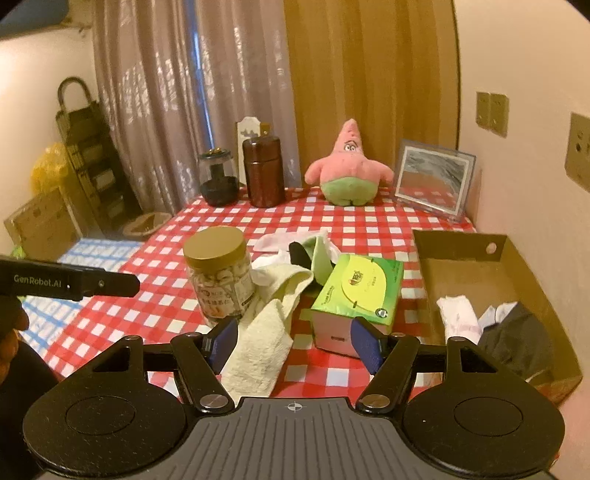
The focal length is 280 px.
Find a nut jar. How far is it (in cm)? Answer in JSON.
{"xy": [216, 254], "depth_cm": 35.1}
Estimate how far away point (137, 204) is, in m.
2.203
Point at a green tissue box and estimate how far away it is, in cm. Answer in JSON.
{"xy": [363, 285], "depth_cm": 33.6}
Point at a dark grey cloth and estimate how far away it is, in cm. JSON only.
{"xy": [519, 342], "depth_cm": 23.3}
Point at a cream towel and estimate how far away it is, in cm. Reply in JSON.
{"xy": [250, 372], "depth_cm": 30.7}
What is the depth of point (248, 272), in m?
0.392
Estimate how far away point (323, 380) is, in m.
0.319
